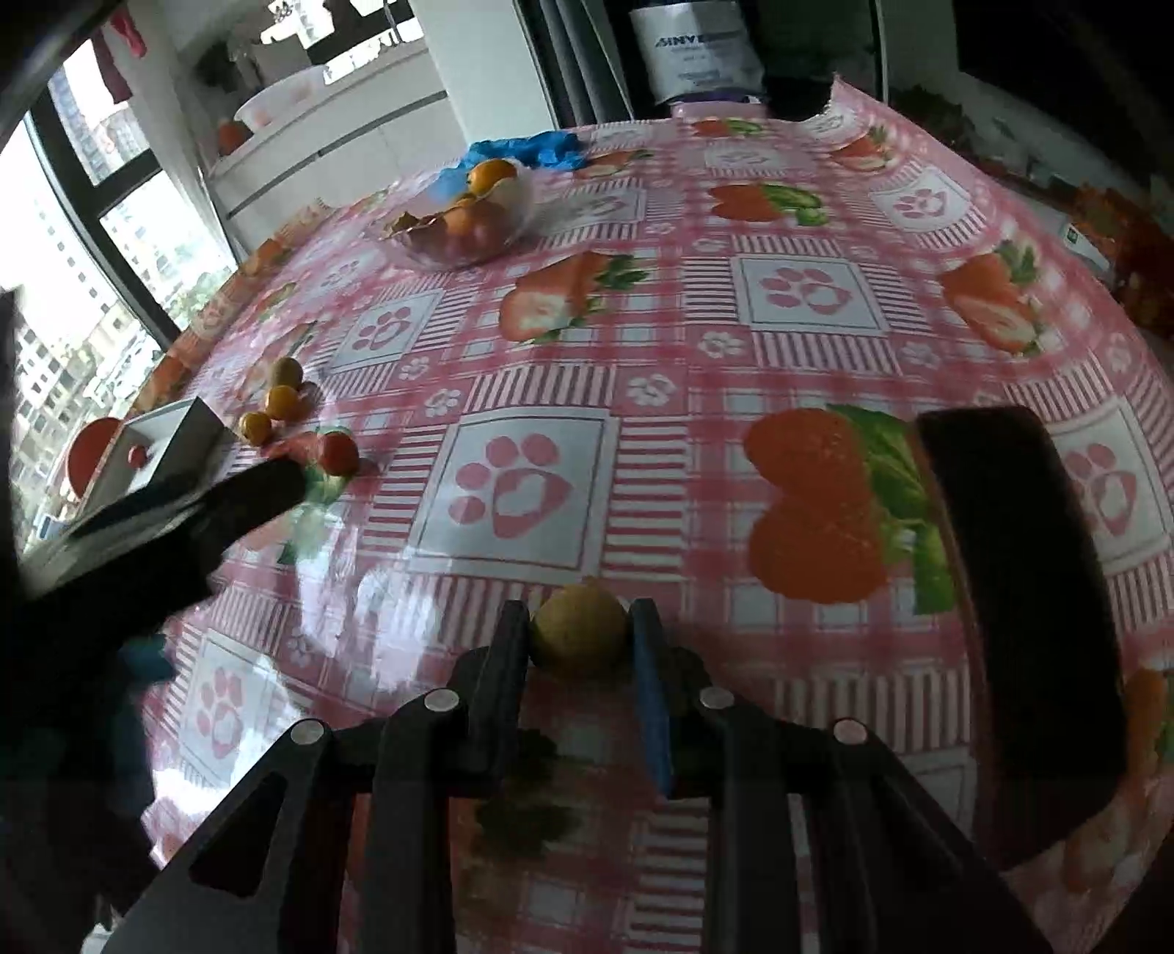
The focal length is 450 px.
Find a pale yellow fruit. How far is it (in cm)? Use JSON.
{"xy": [580, 627], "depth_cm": 10.4}
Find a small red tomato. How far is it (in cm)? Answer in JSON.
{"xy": [336, 448], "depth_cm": 18.7}
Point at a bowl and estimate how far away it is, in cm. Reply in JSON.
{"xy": [450, 236], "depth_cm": 24.3}
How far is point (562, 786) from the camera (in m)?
0.108
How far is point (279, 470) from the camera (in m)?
0.125
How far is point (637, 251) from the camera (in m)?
0.235
